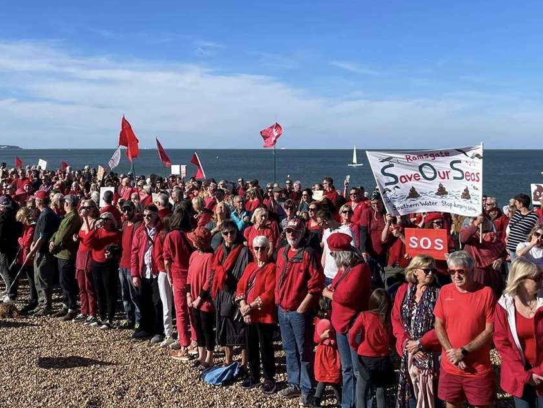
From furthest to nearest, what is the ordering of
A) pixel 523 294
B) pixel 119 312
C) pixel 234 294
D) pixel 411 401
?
pixel 119 312, pixel 234 294, pixel 411 401, pixel 523 294

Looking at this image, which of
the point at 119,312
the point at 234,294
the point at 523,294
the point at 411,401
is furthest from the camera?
the point at 119,312

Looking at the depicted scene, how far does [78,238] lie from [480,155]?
623cm

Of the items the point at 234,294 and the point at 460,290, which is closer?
the point at 460,290

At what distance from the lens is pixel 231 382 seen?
7.23m

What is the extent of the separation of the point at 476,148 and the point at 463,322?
2989 mm

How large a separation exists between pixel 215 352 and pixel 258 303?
6.95 feet

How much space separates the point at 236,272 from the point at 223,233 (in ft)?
1.69

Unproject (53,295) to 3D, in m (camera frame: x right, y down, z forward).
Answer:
(-4.44, 1.88, 11.18)

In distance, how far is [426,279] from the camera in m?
5.53

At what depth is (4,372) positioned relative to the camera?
23.4 feet

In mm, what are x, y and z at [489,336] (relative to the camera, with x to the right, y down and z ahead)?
(1794, 1090, 5097)

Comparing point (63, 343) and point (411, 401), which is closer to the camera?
point (411, 401)

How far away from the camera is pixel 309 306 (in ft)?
21.2

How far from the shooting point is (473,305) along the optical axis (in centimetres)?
516

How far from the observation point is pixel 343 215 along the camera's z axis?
29.4 feet

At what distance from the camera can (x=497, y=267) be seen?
7.76 metres

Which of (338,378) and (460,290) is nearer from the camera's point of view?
(460,290)

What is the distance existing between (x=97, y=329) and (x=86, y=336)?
15.1 inches

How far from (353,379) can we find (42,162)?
2024 cm

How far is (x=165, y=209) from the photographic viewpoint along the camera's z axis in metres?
10.9

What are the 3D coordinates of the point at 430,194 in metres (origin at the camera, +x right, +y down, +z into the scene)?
(2.02, -0.13, 7.58)

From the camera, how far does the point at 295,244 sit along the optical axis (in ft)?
21.5
